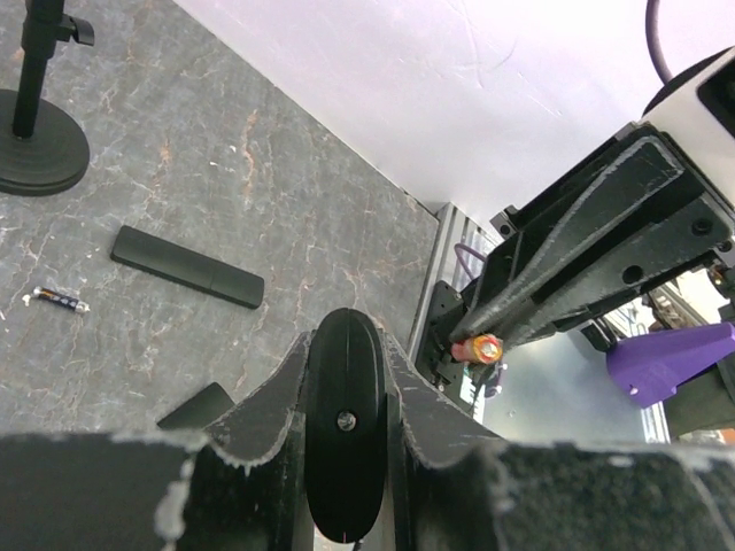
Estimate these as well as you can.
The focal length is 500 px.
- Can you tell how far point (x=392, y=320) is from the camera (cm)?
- 64.1 centimetres.
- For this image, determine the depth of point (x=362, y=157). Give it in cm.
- 82.2 centimetres.
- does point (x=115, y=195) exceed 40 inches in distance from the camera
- No.
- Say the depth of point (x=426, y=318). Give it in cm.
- 67.5 centimetres.
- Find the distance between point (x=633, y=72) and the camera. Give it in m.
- 0.690 metres.
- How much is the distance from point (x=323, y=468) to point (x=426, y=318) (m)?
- 0.603 metres.
